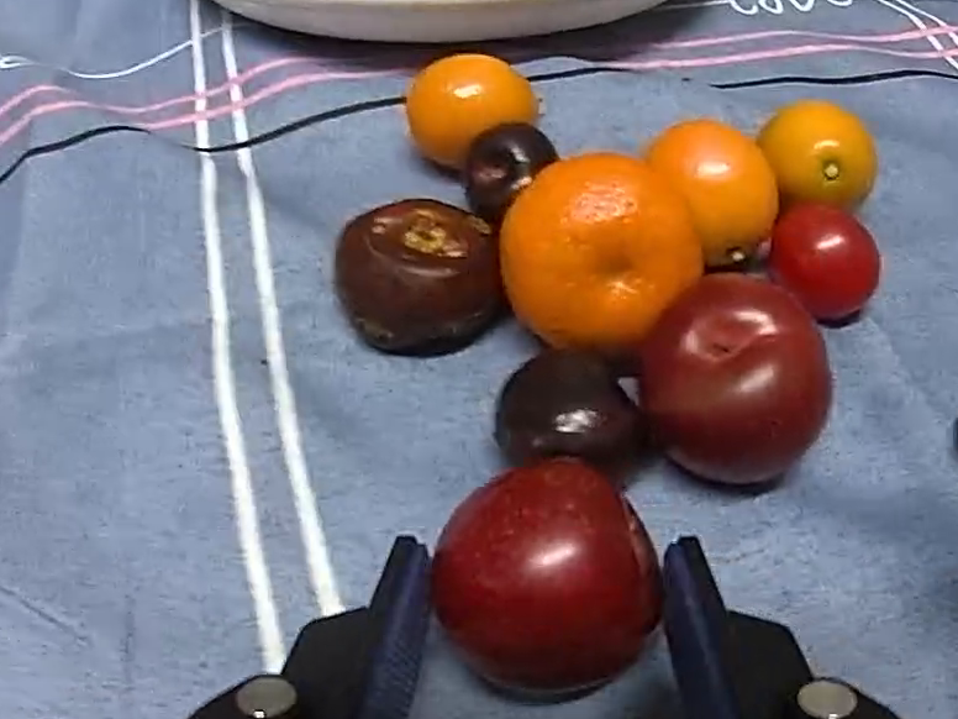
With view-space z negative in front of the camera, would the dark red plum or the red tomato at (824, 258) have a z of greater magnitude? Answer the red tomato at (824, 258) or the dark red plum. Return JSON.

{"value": "the red tomato"}

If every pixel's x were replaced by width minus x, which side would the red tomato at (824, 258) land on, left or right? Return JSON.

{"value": "left"}

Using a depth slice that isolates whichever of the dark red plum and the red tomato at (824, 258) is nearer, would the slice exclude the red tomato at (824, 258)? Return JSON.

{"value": "yes"}

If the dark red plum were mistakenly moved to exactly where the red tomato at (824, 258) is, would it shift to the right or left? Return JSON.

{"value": "right"}

